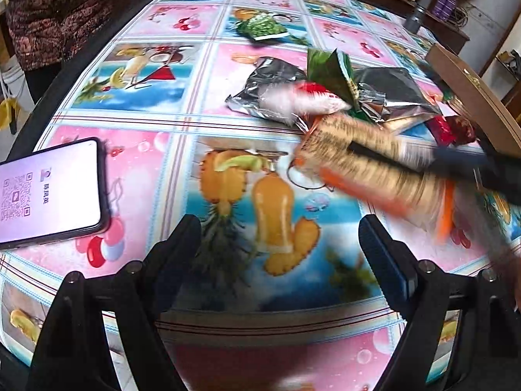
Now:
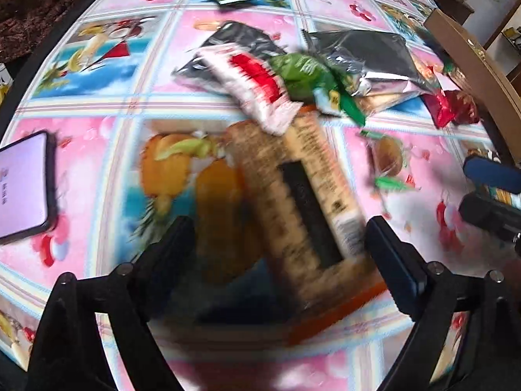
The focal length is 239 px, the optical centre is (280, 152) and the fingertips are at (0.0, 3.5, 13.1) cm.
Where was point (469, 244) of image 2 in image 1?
[475, 241]
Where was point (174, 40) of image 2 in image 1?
[215, 70]
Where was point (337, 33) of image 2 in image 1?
[358, 71]
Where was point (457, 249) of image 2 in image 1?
[465, 246]
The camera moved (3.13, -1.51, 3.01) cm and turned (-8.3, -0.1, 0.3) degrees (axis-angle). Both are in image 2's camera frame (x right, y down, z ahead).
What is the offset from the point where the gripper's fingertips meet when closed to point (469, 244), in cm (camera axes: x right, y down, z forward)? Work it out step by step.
Match in image 1: (475, 241)
Lens distortion: too large to triangulate
Depth by eye ≈ 14.4 cm
Right of the camera ≈ 16.0 cm
Down from the camera ≈ 7.8 cm
From the fingertips = (right, down, depth) − fingertips = (16.0, 7.8, 14.4) − (0.0, 3.5, 13.1) = (16.0, 4.3, 1.3) cm
Between the fingers? no
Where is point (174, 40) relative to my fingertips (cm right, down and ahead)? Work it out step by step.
Match in image 1: (215, 70)
Lens distortion: too large to triangulate
Depth by eye ≈ 19.1 cm
Right of the camera ≈ -10.0 cm
Down from the camera ≈ -10.5 cm
From the fingertips = (right, down, depth) − fingertips = (-10.0, -10.5, 19.1) − (0.0, 3.5, 13.1) = (-10.0, -14.0, 6.0) cm
Between the fingers? no
